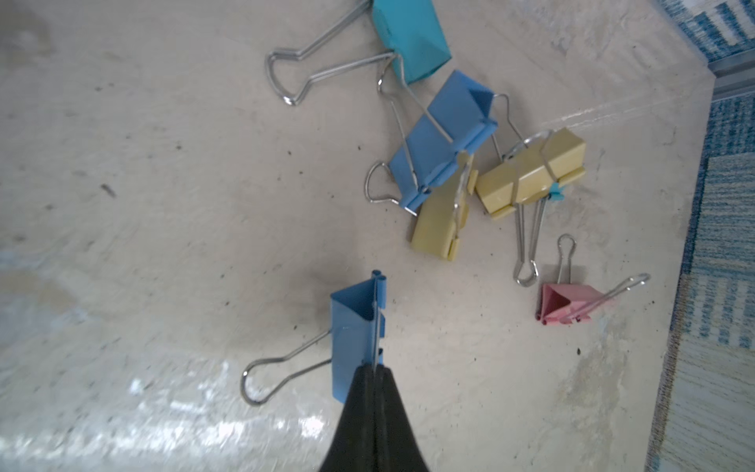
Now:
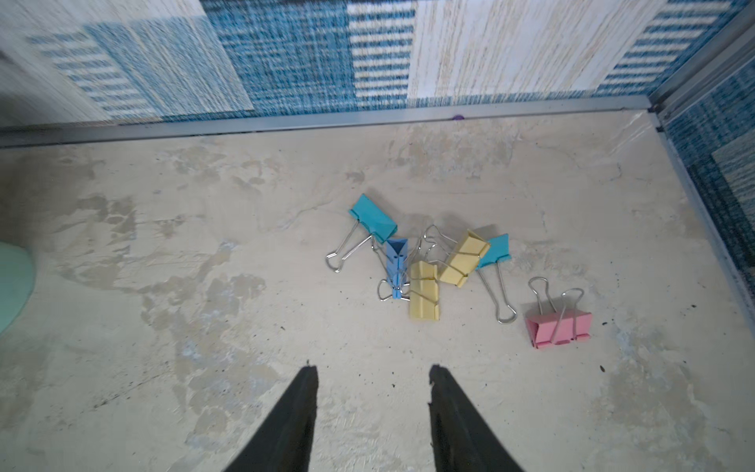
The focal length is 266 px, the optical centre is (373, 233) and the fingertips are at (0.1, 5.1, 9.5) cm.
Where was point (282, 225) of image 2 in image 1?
out of view
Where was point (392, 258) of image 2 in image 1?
[468, 123]
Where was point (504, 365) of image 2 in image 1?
[501, 337]
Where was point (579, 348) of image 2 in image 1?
[570, 328]
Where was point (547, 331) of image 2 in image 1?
[570, 309]
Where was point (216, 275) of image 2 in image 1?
out of view
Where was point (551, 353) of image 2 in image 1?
[548, 329]
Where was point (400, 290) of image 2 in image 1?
[425, 196]
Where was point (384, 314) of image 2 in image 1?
[366, 228]
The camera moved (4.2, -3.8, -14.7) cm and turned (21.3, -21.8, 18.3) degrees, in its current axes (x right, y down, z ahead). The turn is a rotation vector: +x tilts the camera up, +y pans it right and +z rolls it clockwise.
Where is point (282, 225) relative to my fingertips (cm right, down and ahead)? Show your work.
In image 1: out of view, so can't triangulate
Estimated depth: about 30.1 cm
Right of the camera = (x - centre x) * depth / focal length = (282 - 373) * 30.1 / 266 = -10.3 cm
Down from the camera = (y - centre y) * depth / focal length = (225 - 233) * 30.1 / 266 = -0.9 cm
Offset = (right, down, depth) - fingertips = (-10.3, -0.9, 30.1) - (0.1, 5.1, 9.5) = (-10.4, -6.0, 20.6) cm
If I closed now, would that point be between the fingertips? no
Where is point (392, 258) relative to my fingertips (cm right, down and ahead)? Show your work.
In image 1: (468, 123)
Lens distortion: small
Corrected for the turn = (468, 123) rotated by (-21.3, 21.8, -18.3) degrees = (555, 173)
Shift in x = 555 - 392 = 163 px
Pixels from centre = 555 - 373 = 182 px
Depth = (focal length * move right - pixels from centre * move ahead) / shift = (266 * 4.2 - 182 * (-14.7)) / 163 = (1117.2 - (-2675.4)) / 163 = 3792.6 / 163 = 23.3 cm
Right of the camera: about 1.7 cm
Down from the camera: about 2.0 cm
Offset = (right, down, depth) - fingertips = (1.7, 2.0, 23.3) - (0.1, 5.1, 9.5) = (1.6, -3.1, 13.8) cm
If I closed now, would that point be between the fingertips? no
